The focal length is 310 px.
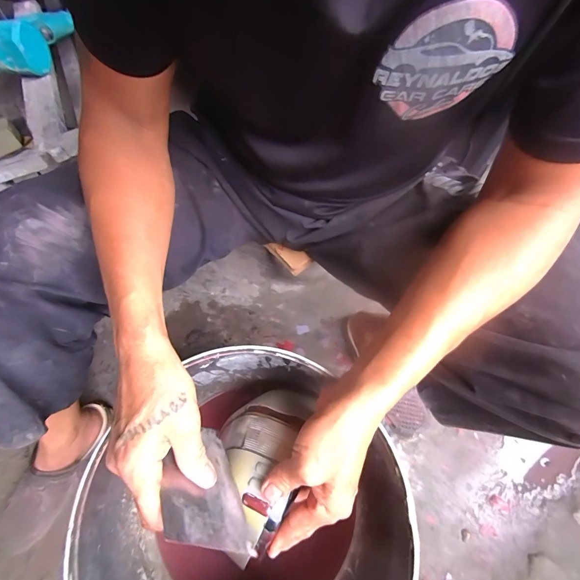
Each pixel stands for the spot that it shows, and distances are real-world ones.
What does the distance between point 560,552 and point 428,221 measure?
2.102ft

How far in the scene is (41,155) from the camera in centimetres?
44.9

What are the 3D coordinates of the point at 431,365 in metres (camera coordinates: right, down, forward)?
(0.120, 0.066, 0.280)

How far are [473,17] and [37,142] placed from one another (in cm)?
56.6

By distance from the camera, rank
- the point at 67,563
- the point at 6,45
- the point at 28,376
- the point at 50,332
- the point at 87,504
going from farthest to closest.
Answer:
the point at 6,45 > the point at 28,376 > the point at 50,332 > the point at 87,504 > the point at 67,563

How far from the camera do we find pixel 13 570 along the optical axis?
0.53 metres

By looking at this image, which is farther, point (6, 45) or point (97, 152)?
point (6, 45)

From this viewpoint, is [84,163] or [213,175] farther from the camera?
[213,175]

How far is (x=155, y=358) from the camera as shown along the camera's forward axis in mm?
246

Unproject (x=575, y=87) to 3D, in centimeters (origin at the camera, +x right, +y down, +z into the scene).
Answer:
(17.7, -12.6, 21.4)

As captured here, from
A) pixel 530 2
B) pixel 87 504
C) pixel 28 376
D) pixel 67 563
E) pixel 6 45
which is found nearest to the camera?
pixel 530 2

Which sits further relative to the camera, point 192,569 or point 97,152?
point 192,569

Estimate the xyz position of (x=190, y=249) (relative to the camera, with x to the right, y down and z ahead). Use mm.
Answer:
(-146, -57, 438)

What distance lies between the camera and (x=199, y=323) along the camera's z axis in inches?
28.47

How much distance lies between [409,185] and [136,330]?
14.40 inches

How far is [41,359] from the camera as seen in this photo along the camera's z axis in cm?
38.0

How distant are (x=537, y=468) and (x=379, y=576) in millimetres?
511

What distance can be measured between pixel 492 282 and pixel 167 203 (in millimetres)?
317

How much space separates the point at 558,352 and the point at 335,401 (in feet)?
0.61

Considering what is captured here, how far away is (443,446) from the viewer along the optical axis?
25.28 inches

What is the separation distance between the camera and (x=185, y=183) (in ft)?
1.32

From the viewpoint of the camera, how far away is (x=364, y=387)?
10.61 inches

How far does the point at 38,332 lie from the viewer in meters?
0.34
